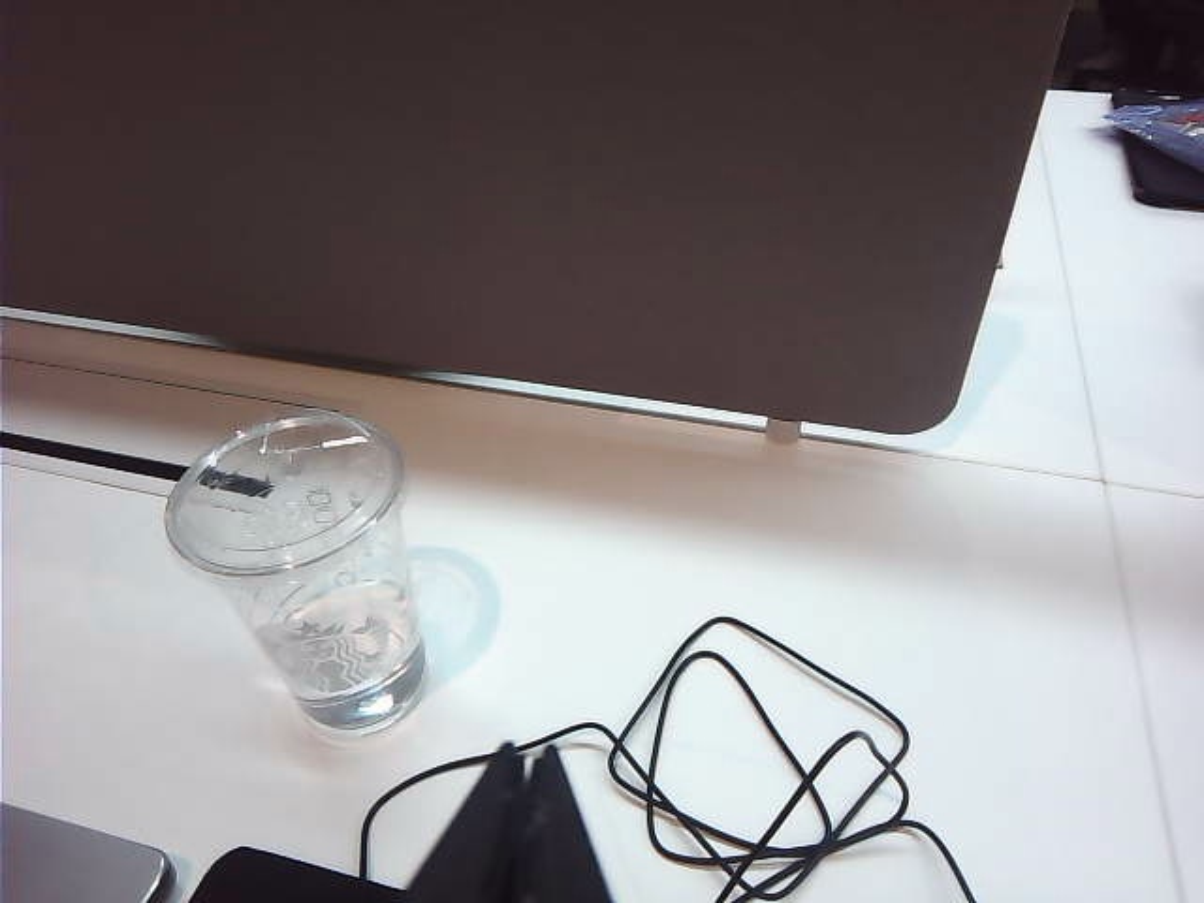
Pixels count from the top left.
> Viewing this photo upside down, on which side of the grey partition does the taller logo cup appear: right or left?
right
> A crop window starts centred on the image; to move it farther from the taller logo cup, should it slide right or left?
right
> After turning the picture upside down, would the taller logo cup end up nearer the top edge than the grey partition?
yes
